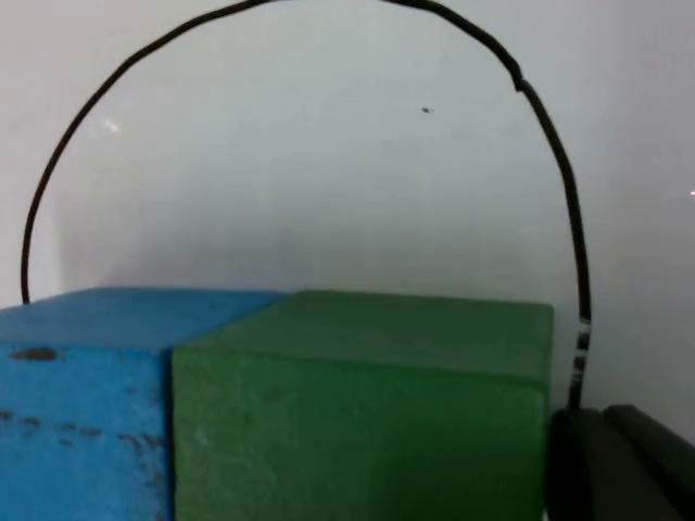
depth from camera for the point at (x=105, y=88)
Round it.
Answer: 6 inches
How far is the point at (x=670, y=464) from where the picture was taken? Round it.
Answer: 4 inches
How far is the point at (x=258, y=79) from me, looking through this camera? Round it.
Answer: 5 inches
